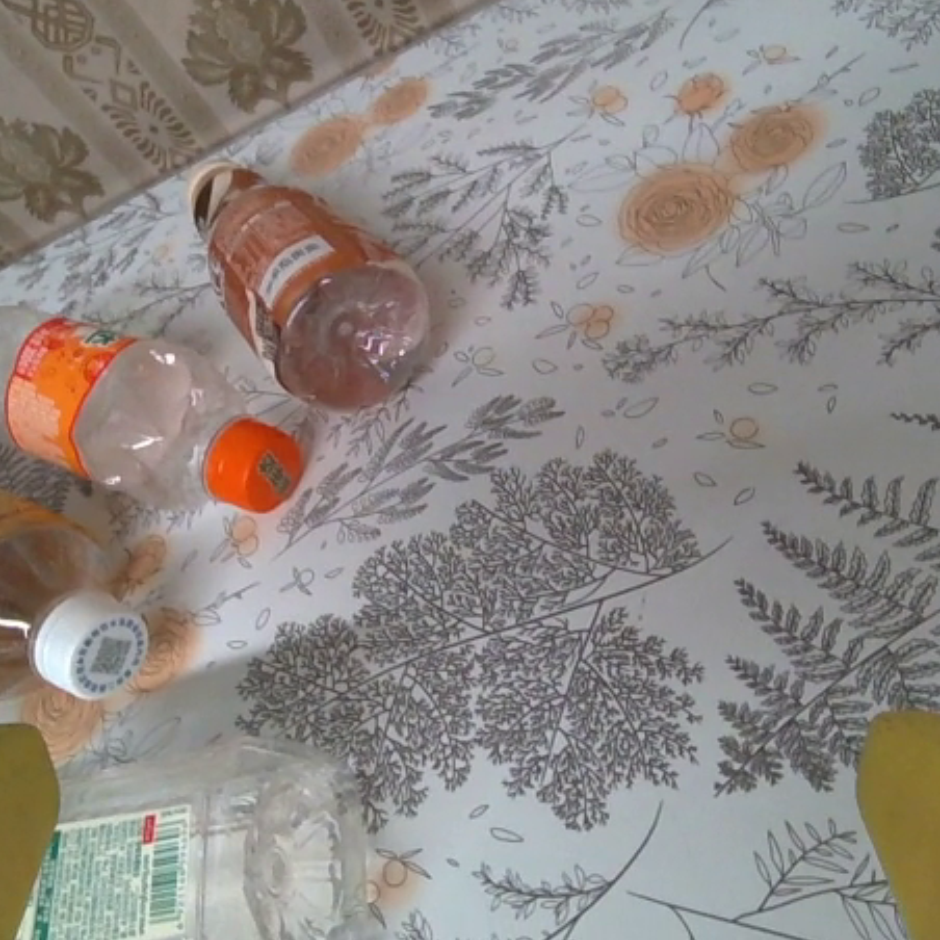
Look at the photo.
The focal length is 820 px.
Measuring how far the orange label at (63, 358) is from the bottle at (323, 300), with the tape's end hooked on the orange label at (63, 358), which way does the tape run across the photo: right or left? right
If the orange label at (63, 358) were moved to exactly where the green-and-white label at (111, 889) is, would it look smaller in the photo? no
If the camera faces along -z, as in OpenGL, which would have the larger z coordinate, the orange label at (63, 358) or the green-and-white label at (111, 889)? the green-and-white label
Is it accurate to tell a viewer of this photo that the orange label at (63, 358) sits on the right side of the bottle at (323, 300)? no
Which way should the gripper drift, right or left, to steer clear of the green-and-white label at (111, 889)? right
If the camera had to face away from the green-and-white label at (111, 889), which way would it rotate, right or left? right
